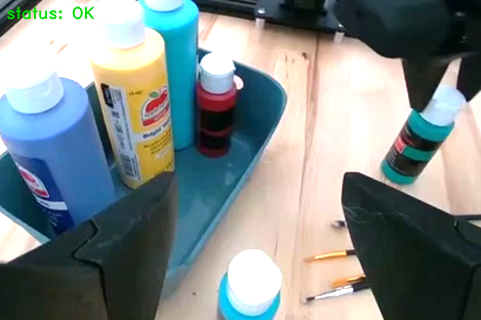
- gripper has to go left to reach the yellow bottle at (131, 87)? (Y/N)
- Y.
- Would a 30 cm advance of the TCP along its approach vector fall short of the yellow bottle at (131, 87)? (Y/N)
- N.
